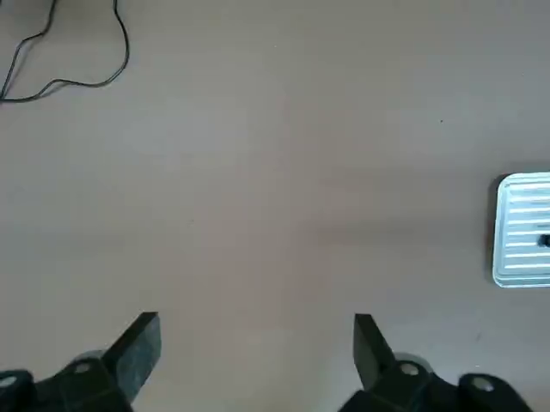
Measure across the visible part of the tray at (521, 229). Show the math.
Physical span ≈ 20.0 cm
Edge pixels: (519, 172), (519, 287)
Span in pixels = 287 − 172 = 115 px
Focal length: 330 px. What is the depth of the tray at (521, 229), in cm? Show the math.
Distance = focal length × physical span ÷ span in pixels = 330 × 20.0 ÷ 115 = 57.4 cm
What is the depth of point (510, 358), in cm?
60.9
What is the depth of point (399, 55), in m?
0.525
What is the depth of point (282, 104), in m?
0.545
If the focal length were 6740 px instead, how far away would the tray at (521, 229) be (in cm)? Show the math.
Distance = focal length × physical span ÷ span in pixels = 6740 × 20.0 ÷ 115 = 1172.2 cm
